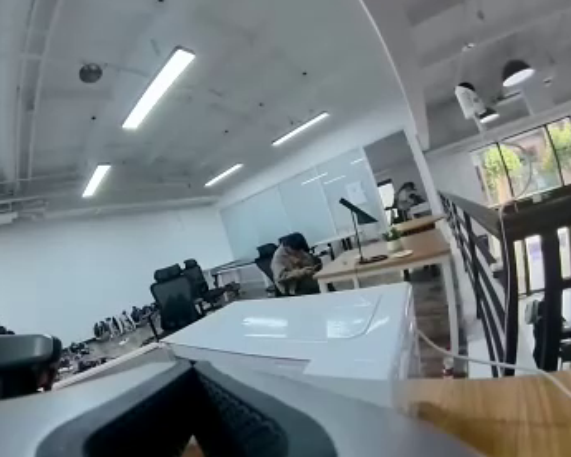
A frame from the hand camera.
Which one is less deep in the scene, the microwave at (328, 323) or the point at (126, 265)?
microwave at (328, 323)
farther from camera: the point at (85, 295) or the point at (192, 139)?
point at (192, 139)
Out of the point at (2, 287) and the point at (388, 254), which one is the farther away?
point at (2, 287)
